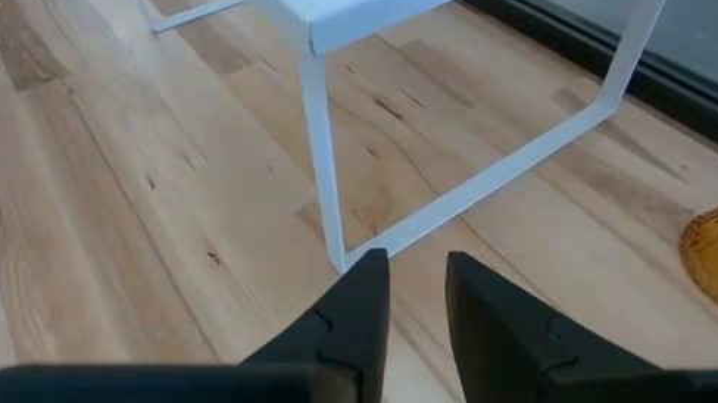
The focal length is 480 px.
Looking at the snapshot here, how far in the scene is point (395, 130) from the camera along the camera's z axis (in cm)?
32.3

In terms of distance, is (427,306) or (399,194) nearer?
(427,306)

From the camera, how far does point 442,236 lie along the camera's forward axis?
0.881ft

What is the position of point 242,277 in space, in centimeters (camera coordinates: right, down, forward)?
(-6.2, 4.0, 25.8)

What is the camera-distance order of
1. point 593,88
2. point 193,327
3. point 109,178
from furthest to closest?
point 593,88 → point 109,178 → point 193,327

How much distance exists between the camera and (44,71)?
1.251ft

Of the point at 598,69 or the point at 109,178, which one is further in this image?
the point at 598,69

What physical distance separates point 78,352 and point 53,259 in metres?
0.063

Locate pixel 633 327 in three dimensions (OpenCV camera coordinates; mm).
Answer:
(135, 62, 231)

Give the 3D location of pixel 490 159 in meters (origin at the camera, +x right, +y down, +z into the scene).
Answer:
(0.085, -0.027, 0.304)

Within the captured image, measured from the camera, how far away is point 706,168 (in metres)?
0.290

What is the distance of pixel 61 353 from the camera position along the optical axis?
237 mm

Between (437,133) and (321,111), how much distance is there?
17.0 centimetres

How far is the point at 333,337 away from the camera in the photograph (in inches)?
2.59

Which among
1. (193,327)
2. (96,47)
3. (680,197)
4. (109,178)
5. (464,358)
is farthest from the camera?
(96,47)

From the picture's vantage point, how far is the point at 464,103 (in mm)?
337

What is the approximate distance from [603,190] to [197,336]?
9.57 inches

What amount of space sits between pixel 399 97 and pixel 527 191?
11.6 cm

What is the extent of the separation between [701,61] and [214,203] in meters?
1.818

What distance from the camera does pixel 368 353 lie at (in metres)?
0.065

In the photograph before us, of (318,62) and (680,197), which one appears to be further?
(680,197)

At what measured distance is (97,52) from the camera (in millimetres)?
396

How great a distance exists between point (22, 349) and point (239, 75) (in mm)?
224
